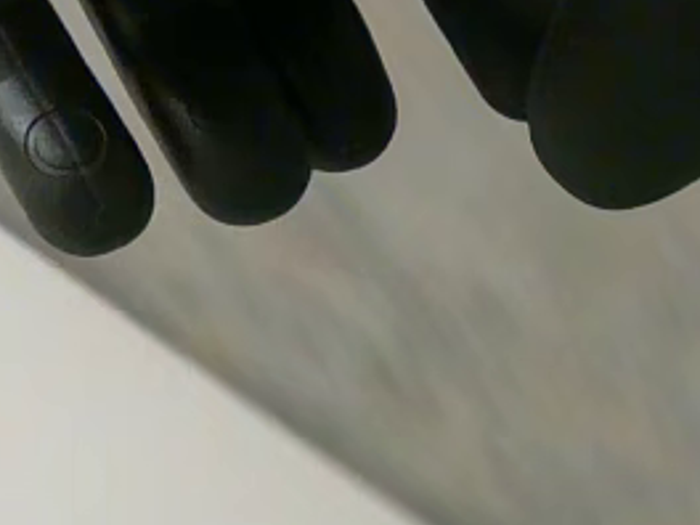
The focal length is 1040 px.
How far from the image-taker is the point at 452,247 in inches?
20.79

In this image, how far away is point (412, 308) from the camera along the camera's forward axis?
1.762 feet

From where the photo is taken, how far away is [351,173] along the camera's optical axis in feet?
1.766

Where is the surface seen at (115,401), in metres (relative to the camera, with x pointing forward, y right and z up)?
(0.539, -0.121, -0.071)

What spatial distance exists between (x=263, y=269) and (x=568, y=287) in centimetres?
15.7

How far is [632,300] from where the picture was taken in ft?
1.694

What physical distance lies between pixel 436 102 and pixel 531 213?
73 millimetres

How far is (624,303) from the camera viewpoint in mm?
517

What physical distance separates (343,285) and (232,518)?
0.426ft

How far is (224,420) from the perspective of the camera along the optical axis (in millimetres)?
539

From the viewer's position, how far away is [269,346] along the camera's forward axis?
55.4 centimetres

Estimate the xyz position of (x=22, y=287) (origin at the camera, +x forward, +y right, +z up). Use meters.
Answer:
(0.555, -0.174, -0.013)

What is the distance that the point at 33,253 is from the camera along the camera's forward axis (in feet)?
1.850

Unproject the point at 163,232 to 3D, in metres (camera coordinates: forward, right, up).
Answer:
(0.554, -0.099, 0.016)

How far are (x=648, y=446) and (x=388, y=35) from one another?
24.5 centimetres

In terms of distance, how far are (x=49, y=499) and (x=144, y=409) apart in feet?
0.208

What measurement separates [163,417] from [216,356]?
0.144 ft

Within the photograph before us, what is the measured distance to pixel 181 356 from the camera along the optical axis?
55.6 centimetres
